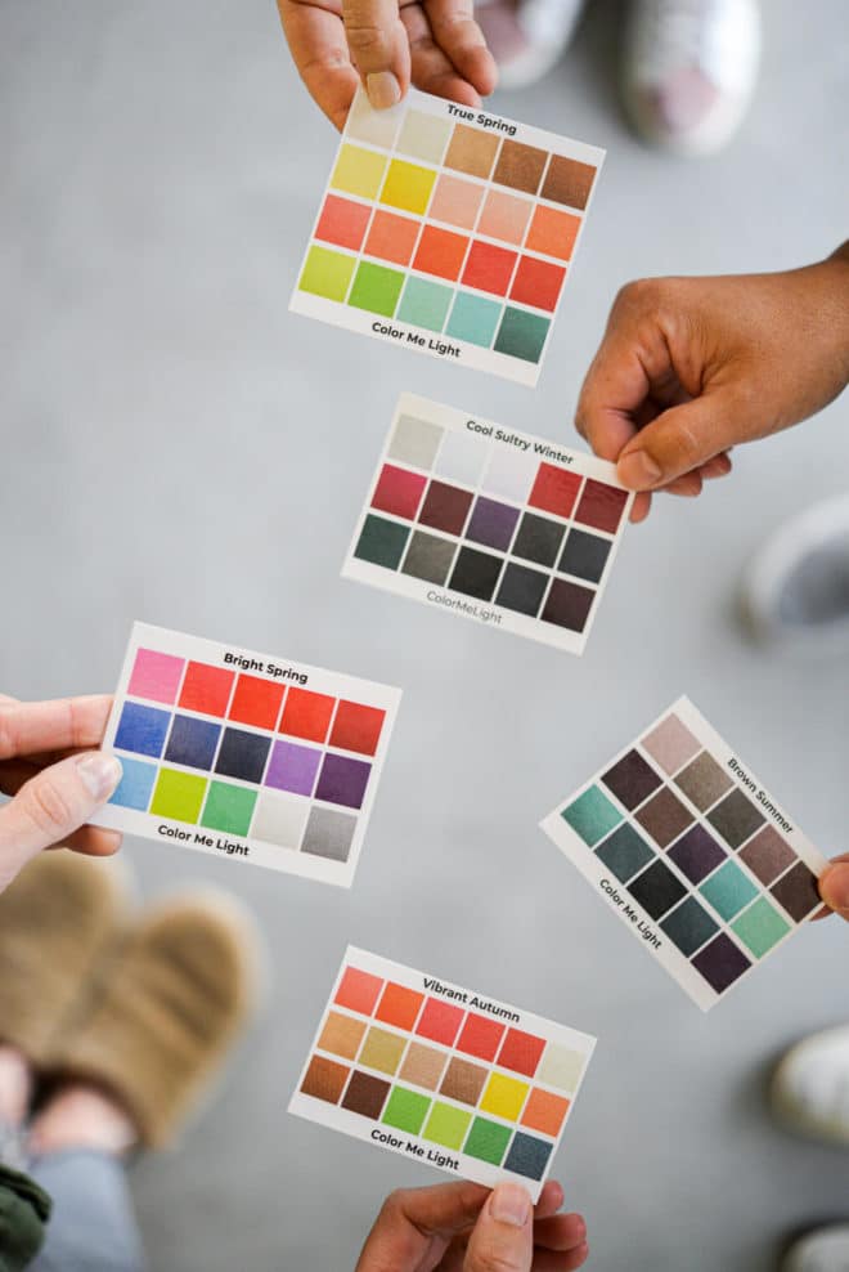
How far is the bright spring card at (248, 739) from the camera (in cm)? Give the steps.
Edge pixels: (109, 722), (376, 789)
Physical size ≈ 9.2 cm
Size in the image = √((376 - 109)² + (789 - 722)²) = 275 px
Focal length ≈ 2630 px
Distance from the camera = focal length · physical size / size in the image = 2630 · 9.2 / 275 = 88.0 cm
